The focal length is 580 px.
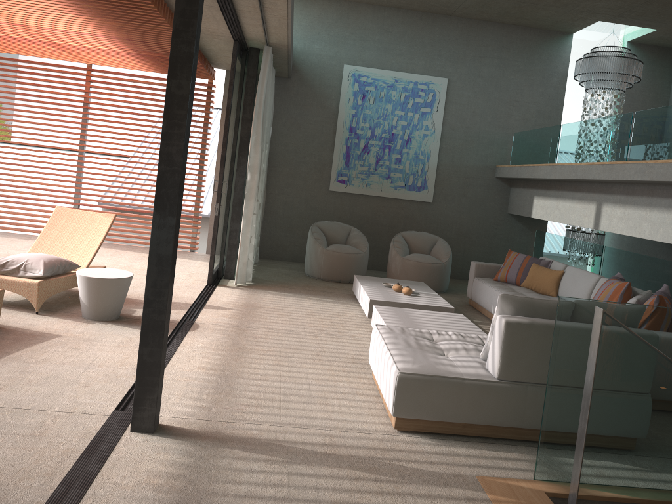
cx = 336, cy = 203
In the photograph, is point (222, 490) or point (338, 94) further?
point (338, 94)

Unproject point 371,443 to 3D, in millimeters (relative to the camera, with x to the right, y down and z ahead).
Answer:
(196, 1341, 3242)

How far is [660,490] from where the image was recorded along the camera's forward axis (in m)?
3.09

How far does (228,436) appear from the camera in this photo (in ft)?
10.2

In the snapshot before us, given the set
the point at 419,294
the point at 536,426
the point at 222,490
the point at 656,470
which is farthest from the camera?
the point at 419,294

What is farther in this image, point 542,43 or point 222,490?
point 542,43

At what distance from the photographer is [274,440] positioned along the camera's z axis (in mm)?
3144

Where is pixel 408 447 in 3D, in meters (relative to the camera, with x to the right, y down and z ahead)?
(0.41, 1.37, 3.25)

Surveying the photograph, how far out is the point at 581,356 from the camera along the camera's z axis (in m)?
3.02

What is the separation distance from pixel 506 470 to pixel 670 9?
739cm

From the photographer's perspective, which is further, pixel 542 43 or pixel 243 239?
pixel 542 43

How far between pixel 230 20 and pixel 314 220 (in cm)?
426

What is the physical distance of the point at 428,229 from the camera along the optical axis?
965 centimetres

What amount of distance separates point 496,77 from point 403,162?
6.88 ft

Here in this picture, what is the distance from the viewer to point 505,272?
7.16m

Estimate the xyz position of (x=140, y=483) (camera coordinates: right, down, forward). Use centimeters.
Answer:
(-87, 124, 258)

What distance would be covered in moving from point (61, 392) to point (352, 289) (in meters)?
4.34

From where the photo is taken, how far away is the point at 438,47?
9.50 metres

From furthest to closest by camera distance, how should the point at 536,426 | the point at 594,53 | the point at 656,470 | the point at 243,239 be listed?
the point at 594,53 → the point at 243,239 → the point at 536,426 → the point at 656,470

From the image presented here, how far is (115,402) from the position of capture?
3.42 metres

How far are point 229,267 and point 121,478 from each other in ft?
15.8

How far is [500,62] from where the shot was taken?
9.59m

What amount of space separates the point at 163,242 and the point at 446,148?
7.22 m
